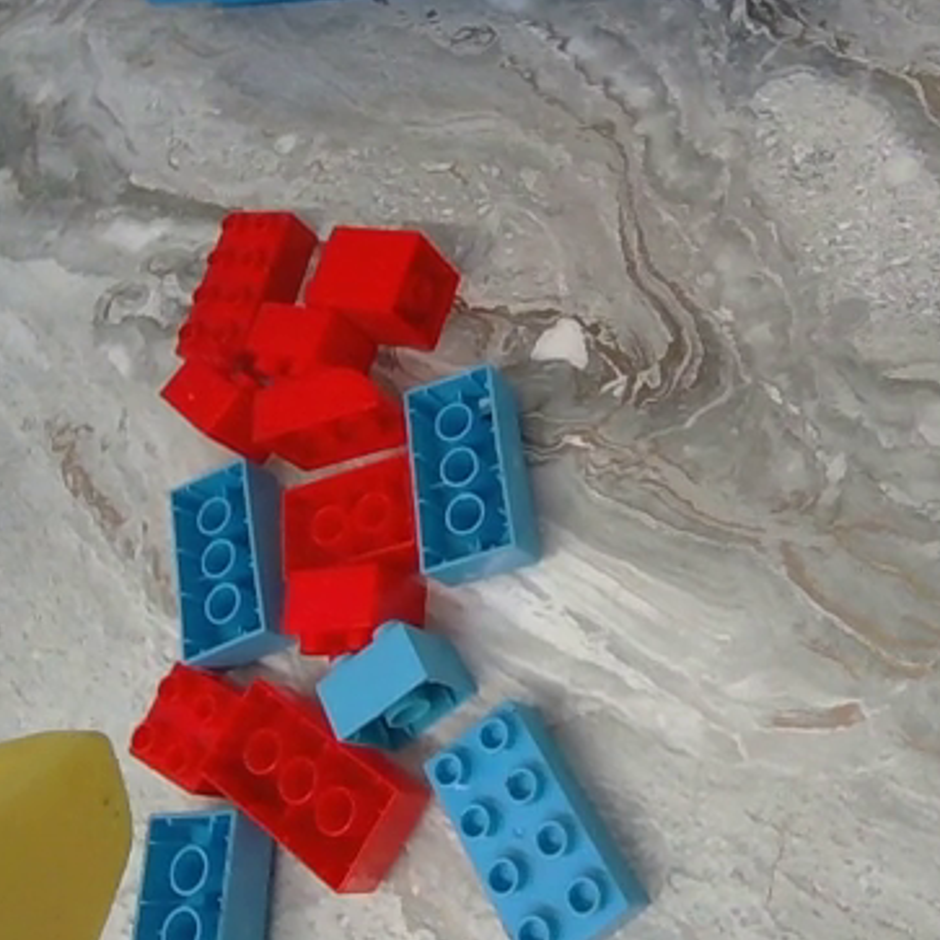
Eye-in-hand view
Does the light blue brick at (389, 690) measure wider than 100 millimetres across?
=> No
Could you estimate how far the light blue lego at (205, 879) is from the camera?
=> 287 millimetres
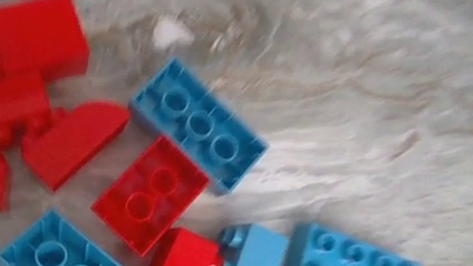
Does the bright red rectangular plastic brick at (161, 184) measure wider than 53 millimetres across?
=> No
Could you estimate how far the bright red rectangular plastic brick at (161, 184) is from the camera?
=> 234 millimetres
